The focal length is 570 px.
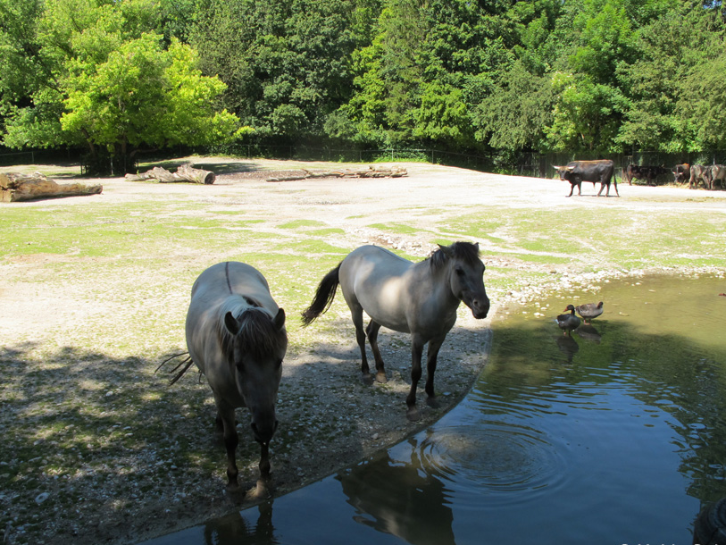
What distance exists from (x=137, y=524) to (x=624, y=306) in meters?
9.68

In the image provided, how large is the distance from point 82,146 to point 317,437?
50.9 m

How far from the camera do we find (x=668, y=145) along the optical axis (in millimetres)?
39254

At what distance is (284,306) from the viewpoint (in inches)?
383

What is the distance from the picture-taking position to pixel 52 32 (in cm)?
3559

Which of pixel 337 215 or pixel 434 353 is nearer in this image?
pixel 434 353

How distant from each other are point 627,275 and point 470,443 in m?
9.61

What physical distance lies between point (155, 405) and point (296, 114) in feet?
162

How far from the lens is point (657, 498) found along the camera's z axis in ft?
15.5

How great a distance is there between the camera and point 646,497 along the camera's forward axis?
4745 millimetres

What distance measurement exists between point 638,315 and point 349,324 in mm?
5403

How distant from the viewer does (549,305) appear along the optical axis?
11115 millimetres

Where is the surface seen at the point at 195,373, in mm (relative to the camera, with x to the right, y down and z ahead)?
(-2160, 1294, 7330)

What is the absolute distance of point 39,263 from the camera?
1303 centimetres

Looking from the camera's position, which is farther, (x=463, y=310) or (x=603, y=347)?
(x=463, y=310)

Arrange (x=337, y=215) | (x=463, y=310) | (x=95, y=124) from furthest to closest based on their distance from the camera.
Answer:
(x=95, y=124), (x=337, y=215), (x=463, y=310)

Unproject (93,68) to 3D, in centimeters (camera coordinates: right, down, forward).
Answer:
(-1662, -1258, 3509)

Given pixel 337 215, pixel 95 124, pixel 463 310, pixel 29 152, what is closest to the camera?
pixel 463 310

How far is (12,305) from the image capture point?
992 cm

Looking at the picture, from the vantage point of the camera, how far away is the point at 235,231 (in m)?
17.7

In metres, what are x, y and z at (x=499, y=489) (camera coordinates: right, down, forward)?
(1.19, 1.88, 4.90)

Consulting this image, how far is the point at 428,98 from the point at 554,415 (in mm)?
50069

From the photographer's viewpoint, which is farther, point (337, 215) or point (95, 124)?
point (95, 124)
